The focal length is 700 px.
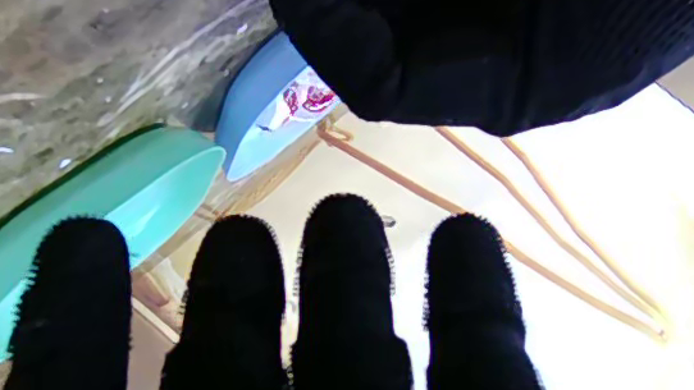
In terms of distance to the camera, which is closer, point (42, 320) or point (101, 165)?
point (42, 320)

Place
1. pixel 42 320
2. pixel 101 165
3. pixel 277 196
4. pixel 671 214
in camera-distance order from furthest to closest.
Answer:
pixel 671 214 > pixel 277 196 > pixel 101 165 > pixel 42 320

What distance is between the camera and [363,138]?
80.0 cm

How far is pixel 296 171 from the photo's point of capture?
0.756m

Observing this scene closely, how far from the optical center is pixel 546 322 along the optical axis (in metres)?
0.794

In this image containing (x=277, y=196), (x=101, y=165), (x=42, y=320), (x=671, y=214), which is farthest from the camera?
(x=671, y=214)

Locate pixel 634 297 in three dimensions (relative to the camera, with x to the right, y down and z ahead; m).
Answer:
(0.342, 0.124, 0.841)

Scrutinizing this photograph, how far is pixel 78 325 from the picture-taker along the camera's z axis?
0.320ft

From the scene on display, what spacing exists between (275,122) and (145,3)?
17.4cm

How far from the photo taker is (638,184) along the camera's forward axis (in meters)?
0.907

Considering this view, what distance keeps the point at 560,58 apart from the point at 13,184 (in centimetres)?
17.5

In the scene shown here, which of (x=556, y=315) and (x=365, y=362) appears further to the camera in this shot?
(x=556, y=315)

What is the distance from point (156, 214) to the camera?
0.337 metres

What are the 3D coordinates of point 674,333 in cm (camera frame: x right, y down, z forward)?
(39.1, 16.7, 84.3)

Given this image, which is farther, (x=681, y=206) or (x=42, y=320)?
(x=681, y=206)

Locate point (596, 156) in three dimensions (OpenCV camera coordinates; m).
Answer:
(0.312, -0.046, 0.898)

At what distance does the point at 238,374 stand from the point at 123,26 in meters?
0.135

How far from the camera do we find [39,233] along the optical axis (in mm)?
246

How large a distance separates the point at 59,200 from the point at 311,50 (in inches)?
4.55

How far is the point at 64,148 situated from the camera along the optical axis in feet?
0.782

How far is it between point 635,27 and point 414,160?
630 mm

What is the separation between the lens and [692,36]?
18.7cm

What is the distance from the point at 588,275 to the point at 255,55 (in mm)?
634
